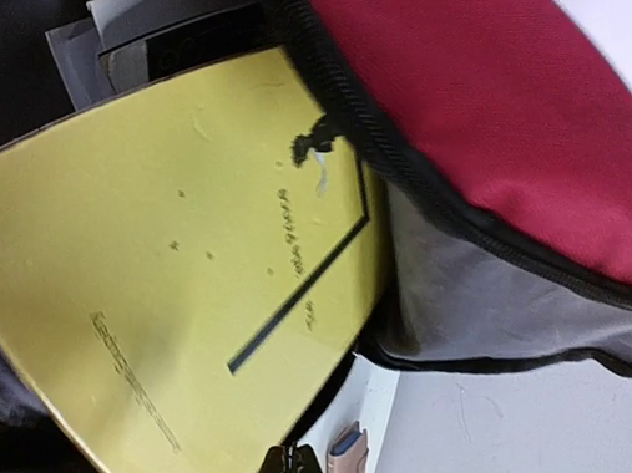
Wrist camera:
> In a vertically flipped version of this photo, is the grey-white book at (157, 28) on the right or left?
left
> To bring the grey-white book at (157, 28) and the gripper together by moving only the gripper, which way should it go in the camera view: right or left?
left
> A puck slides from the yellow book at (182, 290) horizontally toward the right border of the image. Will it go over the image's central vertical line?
yes
